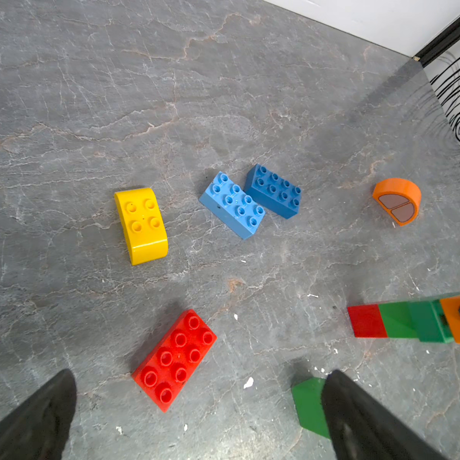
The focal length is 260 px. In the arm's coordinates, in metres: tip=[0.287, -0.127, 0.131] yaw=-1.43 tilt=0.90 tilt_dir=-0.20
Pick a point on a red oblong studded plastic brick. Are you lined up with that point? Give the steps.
Red oblong studded plastic brick: pixel (174, 358)
Where the gripper would land if lowered straight down: (143, 357)
Offset right in the picture ≈ 0.022 m
Offset up in the picture ≈ -0.001 m
Picture right, in the arm's axes = (cos(yaw), sin(yaw)) = (cos(-1.43), sin(-1.43)) = (0.140, -0.990)
Picture up, in the arm's axes = (-sin(yaw), cos(yaw)) = (0.990, 0.140)
Move = offset right * picture right + offset up * picture up = 0.022 * (0.140, -0.990) + (-0.001) * (0.990, 0.140) = (0.002, -0.022) m
Goal = tip + move = (0.287, -0.127) + (0.002, -0.022) = (0.289, -0.149) m
Distance to move = sqrt(0.002^2 + (-0.022)^2) = 0.022 m
Lined up (within 0.02 m)? 0.022 >= 0.02, so no
